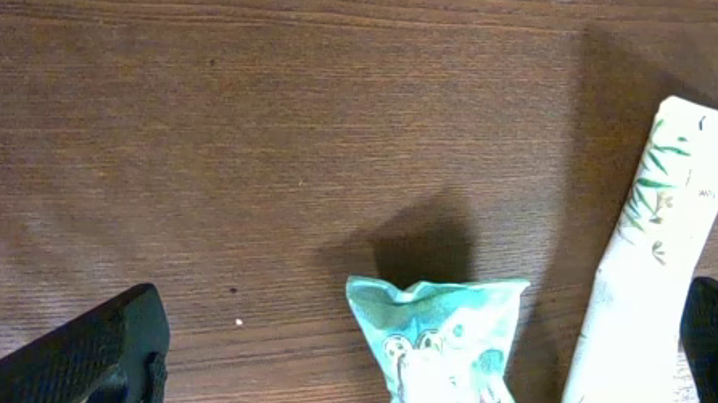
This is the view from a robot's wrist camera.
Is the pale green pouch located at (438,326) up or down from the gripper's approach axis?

down

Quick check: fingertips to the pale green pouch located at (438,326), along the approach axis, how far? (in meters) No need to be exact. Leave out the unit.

0.10

